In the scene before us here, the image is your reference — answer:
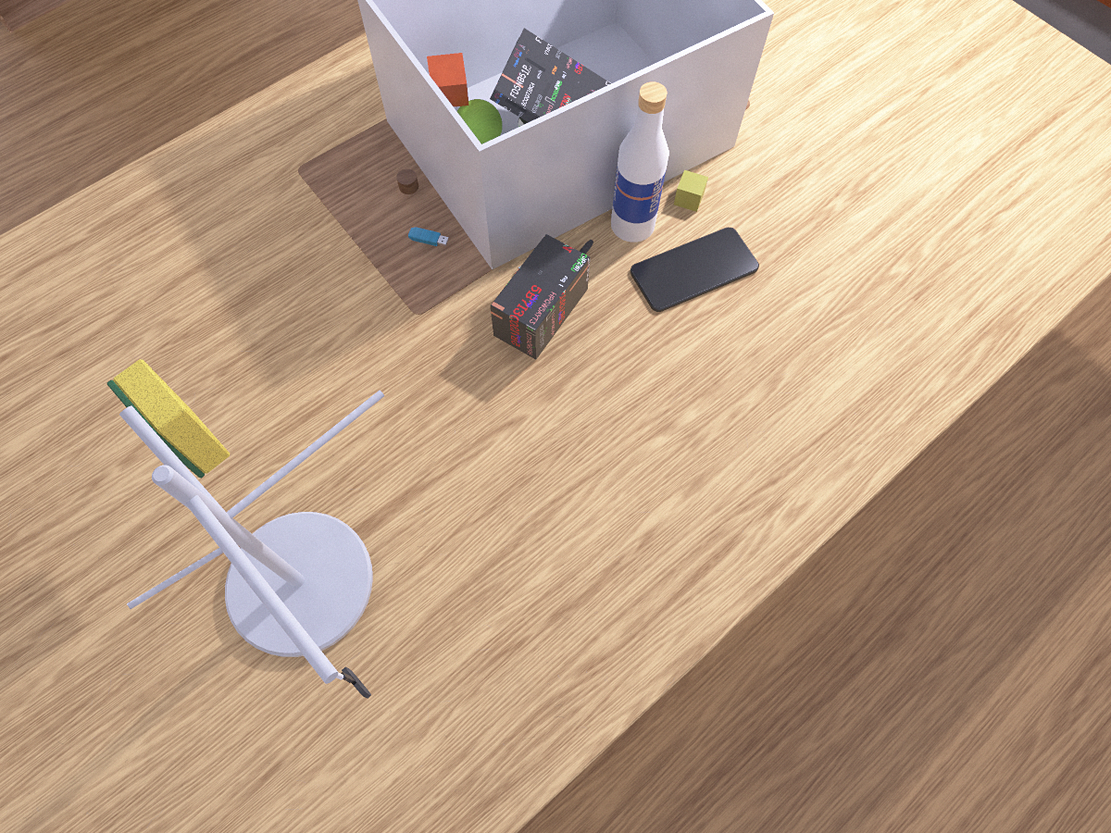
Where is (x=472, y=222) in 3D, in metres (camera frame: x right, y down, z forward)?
(-0.106, -0.247, 1.027)

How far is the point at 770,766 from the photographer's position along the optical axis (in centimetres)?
143.6

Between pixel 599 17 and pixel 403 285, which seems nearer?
pixel 403 285

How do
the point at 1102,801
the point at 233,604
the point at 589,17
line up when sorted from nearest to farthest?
the point at 233,604, the point at 589,17, the point at 1102,801

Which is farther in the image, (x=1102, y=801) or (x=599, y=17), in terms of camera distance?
(x=1102, y=801)

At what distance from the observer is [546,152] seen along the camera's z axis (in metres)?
0.923

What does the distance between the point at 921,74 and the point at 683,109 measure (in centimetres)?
46.1

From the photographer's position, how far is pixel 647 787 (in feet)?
4.661

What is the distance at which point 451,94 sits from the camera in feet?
3.466

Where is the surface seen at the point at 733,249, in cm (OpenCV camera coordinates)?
(23.6, -22.2, 106.8)

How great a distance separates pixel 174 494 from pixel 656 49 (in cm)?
94.9

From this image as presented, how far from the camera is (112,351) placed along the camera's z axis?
1.006m

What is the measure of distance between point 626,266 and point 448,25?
401mm

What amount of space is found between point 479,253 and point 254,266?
0.971 feet

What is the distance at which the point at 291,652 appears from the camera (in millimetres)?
846

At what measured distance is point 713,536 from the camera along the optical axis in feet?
3.006

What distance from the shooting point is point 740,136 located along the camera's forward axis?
45.60 inches
